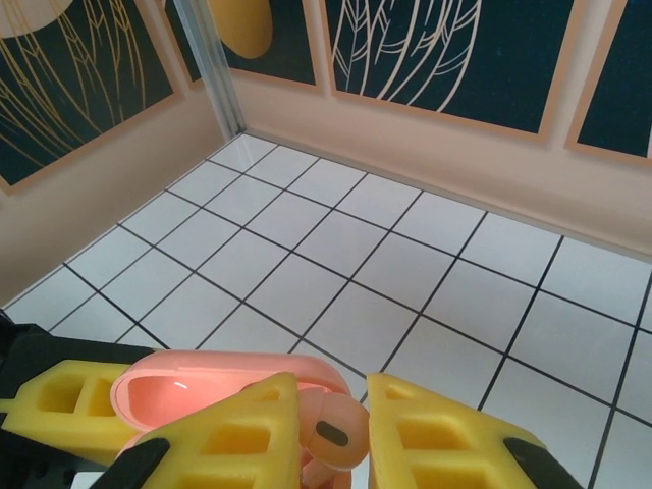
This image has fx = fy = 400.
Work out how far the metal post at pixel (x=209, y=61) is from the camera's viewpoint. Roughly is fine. about 75 centimeters
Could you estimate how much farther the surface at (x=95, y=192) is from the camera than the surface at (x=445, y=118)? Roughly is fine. about 13 centimeters
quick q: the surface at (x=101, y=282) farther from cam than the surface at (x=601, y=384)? yep
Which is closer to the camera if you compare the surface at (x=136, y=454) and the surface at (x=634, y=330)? the surface at (x=136, y=454)
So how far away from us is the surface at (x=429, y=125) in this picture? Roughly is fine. about 58 centimeters
